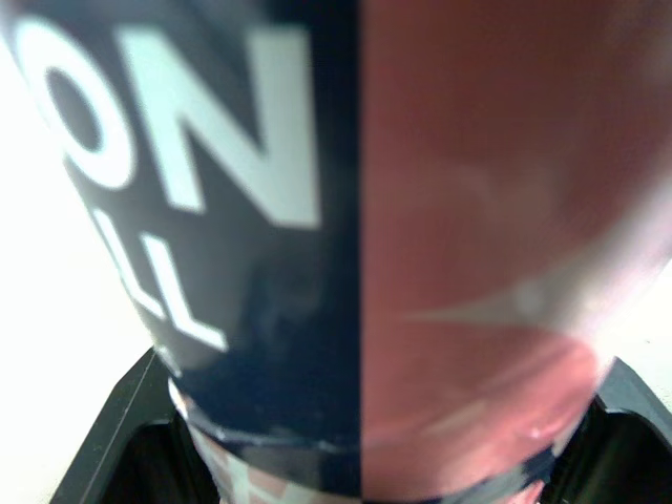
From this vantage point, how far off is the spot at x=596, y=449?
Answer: 6.2 centimeters
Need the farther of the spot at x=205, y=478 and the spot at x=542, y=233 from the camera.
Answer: the spot at x=205, y=478
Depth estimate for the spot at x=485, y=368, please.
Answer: 4.9 centimeters
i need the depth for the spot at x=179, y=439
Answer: 6.2 centimeters
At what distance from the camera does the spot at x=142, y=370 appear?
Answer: 6.9 centimeters
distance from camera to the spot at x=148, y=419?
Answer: 6.0 centimeters
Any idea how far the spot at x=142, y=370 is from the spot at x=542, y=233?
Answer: 6.4 centimeters
